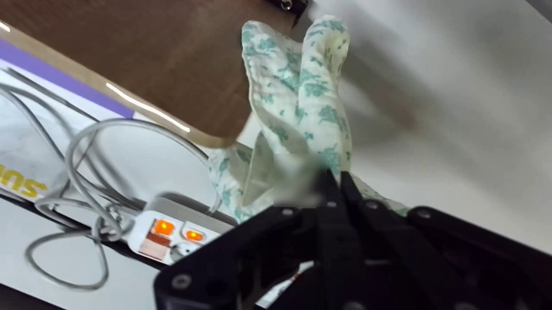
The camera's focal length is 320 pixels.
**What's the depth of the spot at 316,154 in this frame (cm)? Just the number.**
17.1

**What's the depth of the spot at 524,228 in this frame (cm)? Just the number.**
49.6

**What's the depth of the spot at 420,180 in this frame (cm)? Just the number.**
45.8

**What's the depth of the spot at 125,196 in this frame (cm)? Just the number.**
45.2

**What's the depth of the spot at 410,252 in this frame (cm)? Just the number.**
9.2

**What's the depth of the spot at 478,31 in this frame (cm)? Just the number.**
38.1

